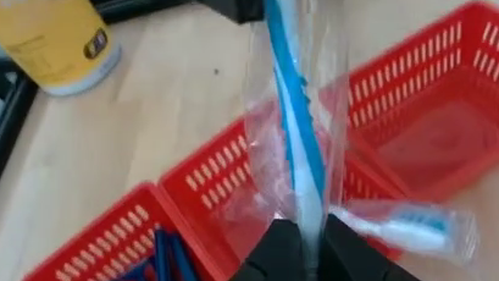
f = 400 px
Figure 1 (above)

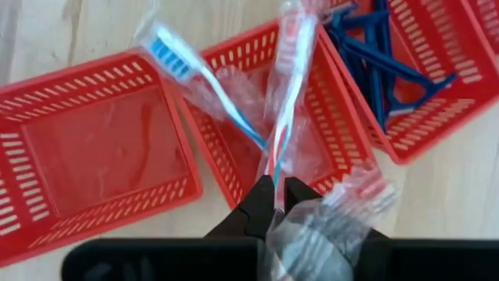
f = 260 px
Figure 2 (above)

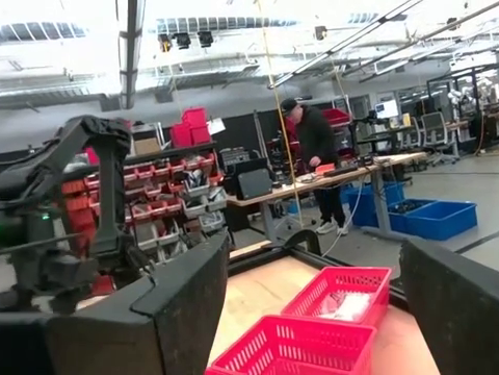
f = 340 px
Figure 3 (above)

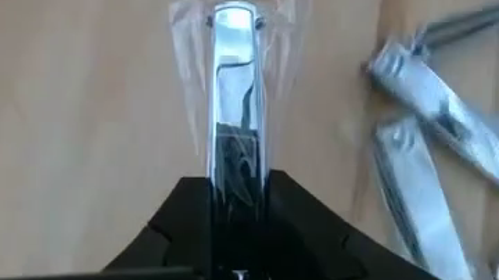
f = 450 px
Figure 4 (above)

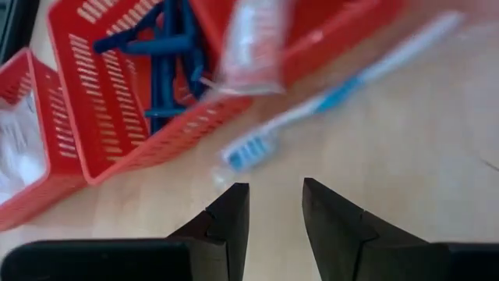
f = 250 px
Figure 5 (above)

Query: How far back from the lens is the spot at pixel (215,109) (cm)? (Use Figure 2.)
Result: About 18.5 cm
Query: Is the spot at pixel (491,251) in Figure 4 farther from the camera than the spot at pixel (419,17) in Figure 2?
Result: No
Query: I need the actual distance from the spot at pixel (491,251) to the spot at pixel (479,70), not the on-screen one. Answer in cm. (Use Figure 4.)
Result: About 7.0 cm
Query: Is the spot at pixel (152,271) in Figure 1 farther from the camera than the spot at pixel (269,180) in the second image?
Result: Yes
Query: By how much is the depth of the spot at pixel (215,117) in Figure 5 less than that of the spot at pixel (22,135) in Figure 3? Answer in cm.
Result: 450.2 cm
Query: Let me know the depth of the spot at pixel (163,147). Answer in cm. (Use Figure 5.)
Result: About 16.1 cm
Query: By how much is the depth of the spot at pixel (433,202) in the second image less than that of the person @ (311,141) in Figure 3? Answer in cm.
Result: 248.1 cm
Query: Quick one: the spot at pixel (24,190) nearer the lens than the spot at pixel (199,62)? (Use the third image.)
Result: Yes
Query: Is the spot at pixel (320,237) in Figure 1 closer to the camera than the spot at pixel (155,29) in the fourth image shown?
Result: Yes
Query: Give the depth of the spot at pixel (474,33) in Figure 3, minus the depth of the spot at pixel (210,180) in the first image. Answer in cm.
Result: 418.7 cm
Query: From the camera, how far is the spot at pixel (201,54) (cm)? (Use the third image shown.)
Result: About 466.2 cm
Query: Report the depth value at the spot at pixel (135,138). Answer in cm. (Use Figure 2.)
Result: About 22.7 cm
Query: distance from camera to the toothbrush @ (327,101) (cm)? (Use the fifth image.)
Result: About 16.3 cm
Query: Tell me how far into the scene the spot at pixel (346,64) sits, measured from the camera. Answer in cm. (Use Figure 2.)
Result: About 22.1 cm
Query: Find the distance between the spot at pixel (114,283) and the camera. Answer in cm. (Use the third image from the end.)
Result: About 71.3 cm
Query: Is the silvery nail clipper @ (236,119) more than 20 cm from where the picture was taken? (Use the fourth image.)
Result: No
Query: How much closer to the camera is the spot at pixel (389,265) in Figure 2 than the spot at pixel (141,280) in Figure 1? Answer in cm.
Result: 26.1 cm
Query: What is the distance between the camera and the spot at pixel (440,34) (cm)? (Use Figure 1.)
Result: About 30.9 cm
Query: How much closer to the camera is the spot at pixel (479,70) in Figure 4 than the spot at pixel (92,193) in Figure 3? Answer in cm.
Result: 225.8 cm
